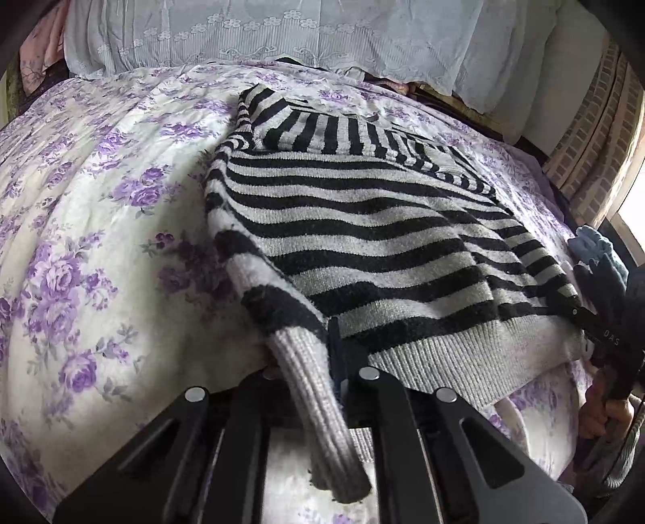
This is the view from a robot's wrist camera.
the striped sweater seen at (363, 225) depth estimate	18 centimetres
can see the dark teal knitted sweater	no
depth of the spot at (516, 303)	16 centimetres
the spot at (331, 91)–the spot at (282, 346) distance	60 centimetres
